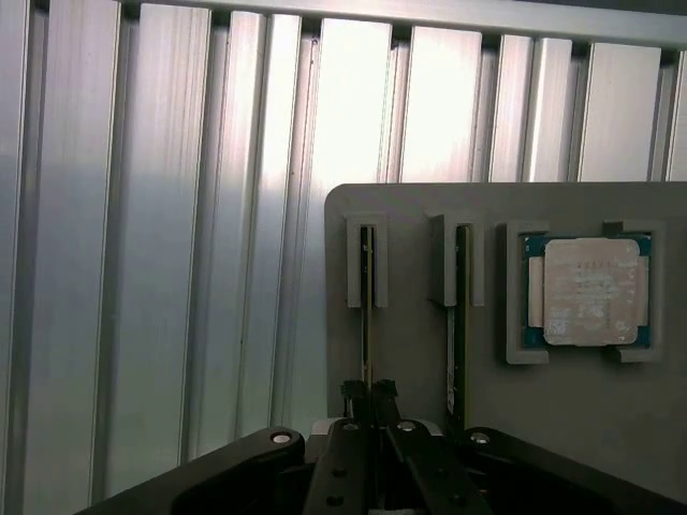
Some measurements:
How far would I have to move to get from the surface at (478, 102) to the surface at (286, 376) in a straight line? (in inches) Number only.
5.9

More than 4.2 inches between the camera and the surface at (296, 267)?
Yep

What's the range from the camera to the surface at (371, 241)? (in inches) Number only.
6.3

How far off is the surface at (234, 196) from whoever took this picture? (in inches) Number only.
7.4

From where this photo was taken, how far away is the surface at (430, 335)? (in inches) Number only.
7.1

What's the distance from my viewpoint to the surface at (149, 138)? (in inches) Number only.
7.3

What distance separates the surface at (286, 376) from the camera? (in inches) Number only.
7.4

